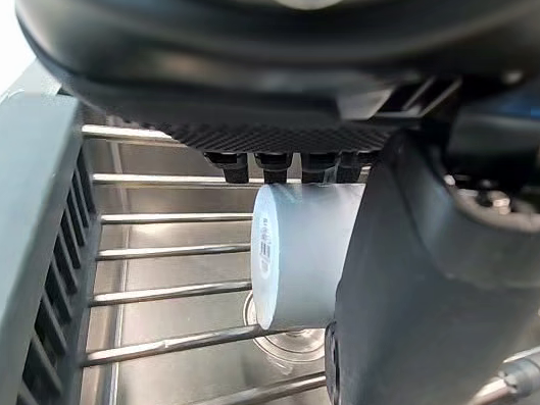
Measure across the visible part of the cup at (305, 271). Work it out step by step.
Real size ≈ 5.4 cm
Edges: (305, 327), (307, 183)
Size in pixels = √((307 − 305)² + (327 − 183)²) = 144 px
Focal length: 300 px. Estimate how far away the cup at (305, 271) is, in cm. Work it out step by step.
Distance = focal length × real size ÷ size in pixels = 300 × 5.4 ÷ 144 = 11.2 cm
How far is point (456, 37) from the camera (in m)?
0.040
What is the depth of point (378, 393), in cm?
7.2
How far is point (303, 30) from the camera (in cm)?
4.0
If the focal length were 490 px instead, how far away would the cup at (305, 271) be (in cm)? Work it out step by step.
Distance = focal length × real size ÷ size in pixels = 490 × 5.4 ÷ 144 = 18.4 cm
